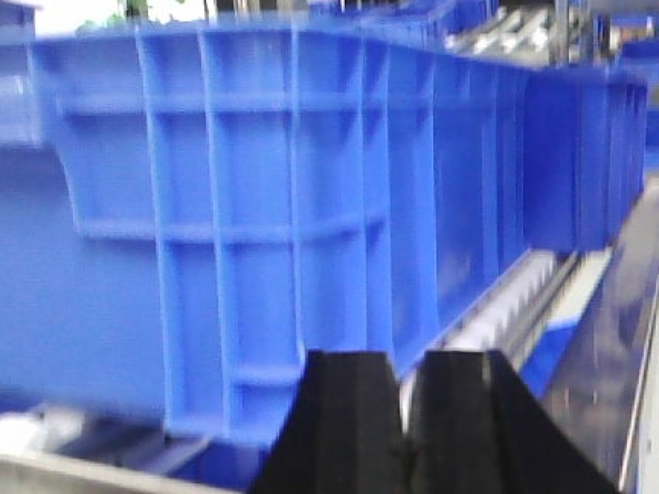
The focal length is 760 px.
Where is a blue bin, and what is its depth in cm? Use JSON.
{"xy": [585, 112], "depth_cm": 64.9}
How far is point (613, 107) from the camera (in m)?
0.655
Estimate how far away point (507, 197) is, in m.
0.589
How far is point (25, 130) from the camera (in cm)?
29.8
